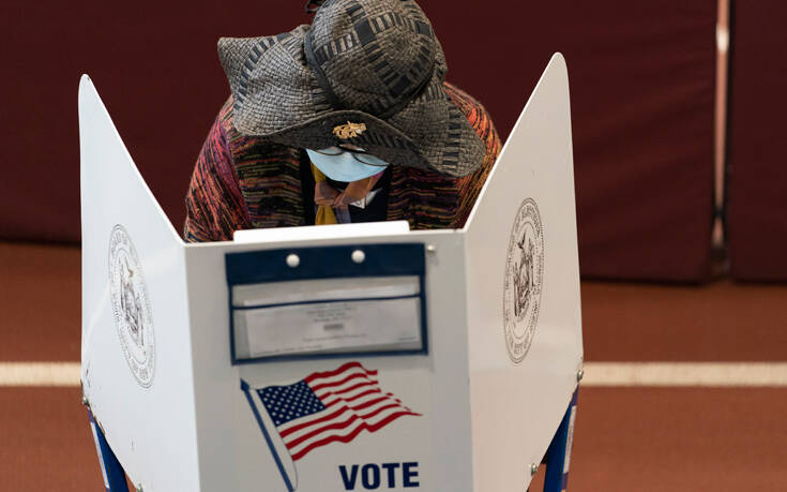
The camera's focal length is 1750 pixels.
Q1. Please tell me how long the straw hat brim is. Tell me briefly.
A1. At full length, the straw hat brim measures close to 0.41 metres.

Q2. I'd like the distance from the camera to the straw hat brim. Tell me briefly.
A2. In this image, the depth of the straw hat brim is roughly 2.59 metres.

